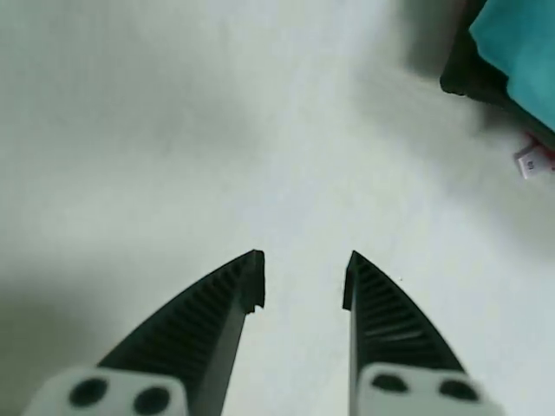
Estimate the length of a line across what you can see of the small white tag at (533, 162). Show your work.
True size ≈ 1.5 cm
Edge pixels: (527, 148), (538, 172)
Size in the image = √((538 − 527)² + (172 − 148)²) = 26 px
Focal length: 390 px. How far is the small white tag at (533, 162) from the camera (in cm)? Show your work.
Distance = focal length × true size ÷ size in the image = 390 × 1.5 ÷ 26 = 22.5 cm
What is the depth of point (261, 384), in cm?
19.6
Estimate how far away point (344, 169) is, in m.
0.193
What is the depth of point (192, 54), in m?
0.175
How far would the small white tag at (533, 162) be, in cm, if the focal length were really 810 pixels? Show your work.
Distance = focal length × true size ÷ size in the image = 810 × 1.5 ÷ 26 = 46.7 cm
